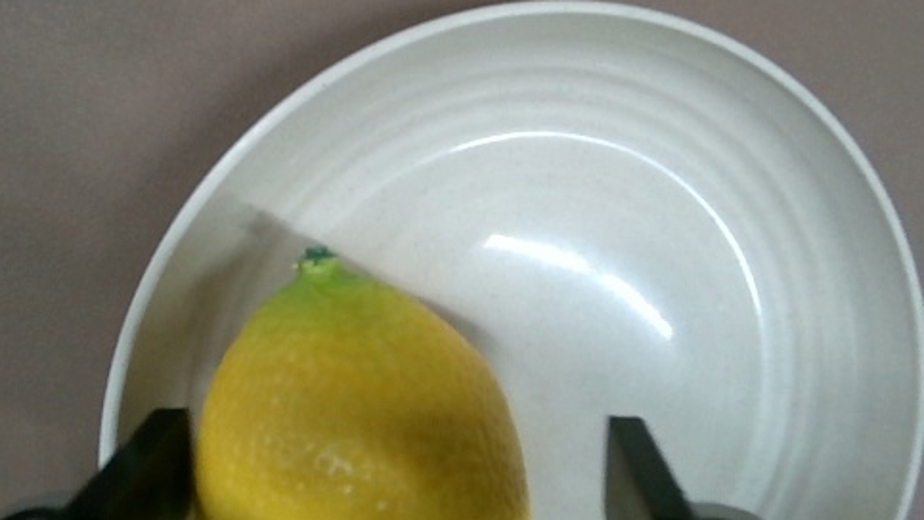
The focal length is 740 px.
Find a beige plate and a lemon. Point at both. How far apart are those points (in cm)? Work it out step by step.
Beige plate: pixel (747, 262), depth ≈ 18.9 cm
Lemon: pixel (362, 442), depth ≈ 12.1 cm
Difference in the image plane ≈ 9.3 cm
Depth difference = 18.9 - 12.1 = 6.8 cm
Distance = √(difference in the image plane² + depth difference²) = √(9.3² + 6.8²) = 11.5 cm
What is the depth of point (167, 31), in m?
0.16
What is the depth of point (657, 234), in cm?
18.6
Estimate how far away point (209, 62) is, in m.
0.17
